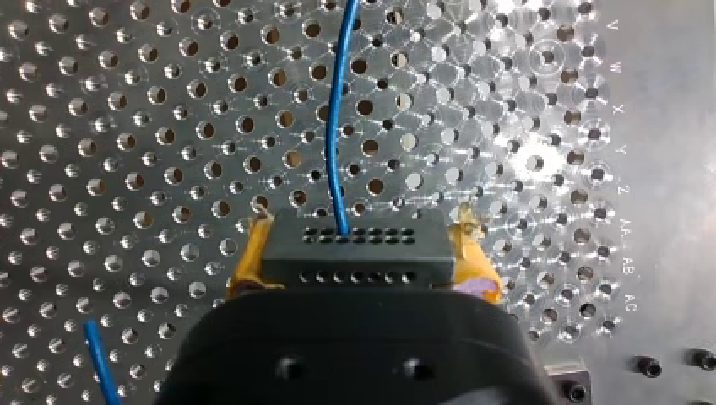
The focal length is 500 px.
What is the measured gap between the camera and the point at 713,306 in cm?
26.3

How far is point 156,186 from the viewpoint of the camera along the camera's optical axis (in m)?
0.256

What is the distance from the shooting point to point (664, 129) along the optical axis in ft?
0.817

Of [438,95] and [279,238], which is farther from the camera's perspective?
[438,95]

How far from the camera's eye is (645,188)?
0.832 feet

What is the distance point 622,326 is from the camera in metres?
0.265

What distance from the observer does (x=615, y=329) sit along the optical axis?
0.870 ft

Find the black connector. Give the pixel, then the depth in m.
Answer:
(352,247), 0.114 m

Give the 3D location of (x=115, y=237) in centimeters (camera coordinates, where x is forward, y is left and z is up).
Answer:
(26.0, 12.3, -1.5)

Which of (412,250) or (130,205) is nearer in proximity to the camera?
(412,250)

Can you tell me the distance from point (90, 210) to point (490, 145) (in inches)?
8.05

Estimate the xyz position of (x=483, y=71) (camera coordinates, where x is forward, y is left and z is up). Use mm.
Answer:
(245, -62, 66)

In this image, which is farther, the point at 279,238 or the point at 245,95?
the point at 245,95

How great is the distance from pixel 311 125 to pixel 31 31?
0.142 metres

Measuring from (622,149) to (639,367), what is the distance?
0.116 metres

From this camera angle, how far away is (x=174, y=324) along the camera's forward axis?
267 millimetres

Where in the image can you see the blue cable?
(333, 127)

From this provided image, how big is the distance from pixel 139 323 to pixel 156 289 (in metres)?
0.021

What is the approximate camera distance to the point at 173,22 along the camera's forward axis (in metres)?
0.243
